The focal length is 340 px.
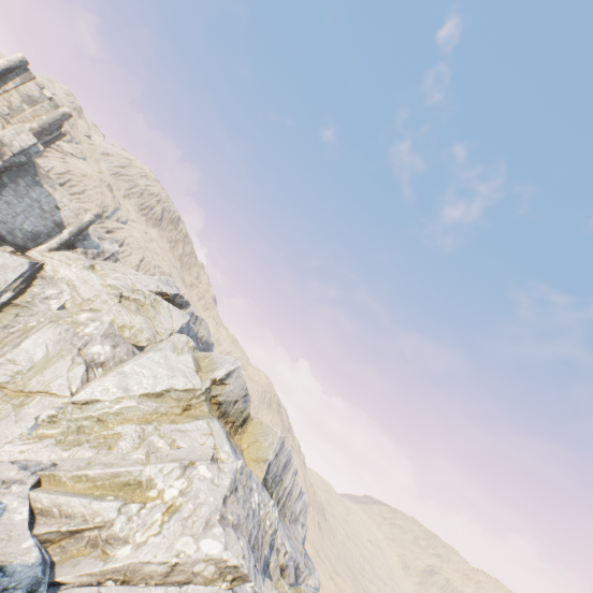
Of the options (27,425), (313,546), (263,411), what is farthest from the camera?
(263,411)

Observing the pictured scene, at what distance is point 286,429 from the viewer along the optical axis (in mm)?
78984

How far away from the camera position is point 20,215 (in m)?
27.5

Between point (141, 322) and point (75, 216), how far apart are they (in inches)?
467

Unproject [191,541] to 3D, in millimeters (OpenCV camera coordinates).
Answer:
(-3708, 8581, 12025)

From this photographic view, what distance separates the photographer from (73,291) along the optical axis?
27.3 meters

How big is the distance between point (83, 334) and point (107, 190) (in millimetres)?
59716

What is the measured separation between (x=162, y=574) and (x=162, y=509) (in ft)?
6.30

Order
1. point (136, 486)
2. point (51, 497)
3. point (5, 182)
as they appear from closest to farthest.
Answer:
point (51, 497), point (136, 486), point (5, 182)

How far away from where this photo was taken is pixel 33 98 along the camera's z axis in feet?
95.9

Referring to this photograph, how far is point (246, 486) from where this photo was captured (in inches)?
662

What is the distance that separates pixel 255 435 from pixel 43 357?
15.1 meters

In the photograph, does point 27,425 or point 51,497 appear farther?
point 27,425

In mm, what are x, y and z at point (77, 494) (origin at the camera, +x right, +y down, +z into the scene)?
(-8203, 7400, 12675)

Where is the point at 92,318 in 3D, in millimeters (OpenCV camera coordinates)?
(-15059, 1636, 24821)

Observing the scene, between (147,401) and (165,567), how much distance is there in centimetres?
1096

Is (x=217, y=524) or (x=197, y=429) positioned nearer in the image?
(x=217, y=524)

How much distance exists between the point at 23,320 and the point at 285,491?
23464 mm

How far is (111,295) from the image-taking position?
2788 cm

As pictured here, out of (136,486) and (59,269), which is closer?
(136,486)

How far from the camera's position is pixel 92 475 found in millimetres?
13579

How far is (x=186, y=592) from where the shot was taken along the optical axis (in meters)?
10.6

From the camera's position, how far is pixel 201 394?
22.7 meters
